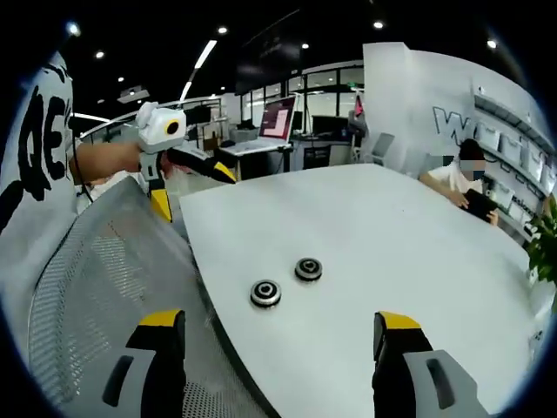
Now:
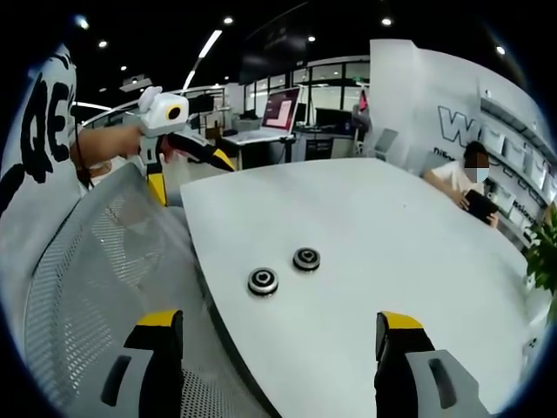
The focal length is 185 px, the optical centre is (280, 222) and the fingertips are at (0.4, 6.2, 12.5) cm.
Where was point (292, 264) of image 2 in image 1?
[294, 274]
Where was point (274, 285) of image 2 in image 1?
[276, 297]
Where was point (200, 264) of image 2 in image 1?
[202, 276]
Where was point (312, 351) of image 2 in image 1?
[314, 359]
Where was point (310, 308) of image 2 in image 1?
[312, 318]
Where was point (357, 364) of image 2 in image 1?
[357, 369]
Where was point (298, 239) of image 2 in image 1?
[298, 248]
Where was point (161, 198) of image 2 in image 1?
[166, 215]
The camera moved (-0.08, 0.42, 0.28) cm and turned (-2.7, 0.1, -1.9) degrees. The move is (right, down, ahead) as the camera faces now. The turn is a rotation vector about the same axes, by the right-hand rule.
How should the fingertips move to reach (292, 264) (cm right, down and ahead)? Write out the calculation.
In image 1: (294, 274)
Lens distortion: small
With the camera's turn undone = (294, 274) rotated by (2.7, -0.1, 1.9) degrees = (292, 265)
Disparity in y = 265 - 264 = 1 px, too small to triangulate
Depth by eye: about 29.2 cm
Right of the camera: about 2.1 cm
Down from the camera: about 6.8 cm
From the fingertips = (right, down, depth) - fingertips = (2.1, 6.8, 29.2) - (0.4, 6.2, 12.5) = (1.7, 0.6, 16.7) cm
Would closing now pinch that exact spot? no
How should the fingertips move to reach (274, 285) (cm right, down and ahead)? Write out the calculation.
In image 1: (276, 297)
Lens distortion: small
With the camera's turn undone = (276, 297) rotated by (2.7, -0.1, 1.9) degrees = (273, 287)
Disparity in y = 287 - 285 = 2 px, too small to triangulate
Depth by eye: about 23.7 cm
Right of the camera: about -0.8 cm
Down from the camera: about 8.5 cm
From the fingertips = (right, down, depth) - fingertips = (-0.8, 8.5, 23.7) - (0.4, 6.2, 12.5) = (-1.2, 2.3, 11.2) cm
Would closing now pinch that exact spot? no
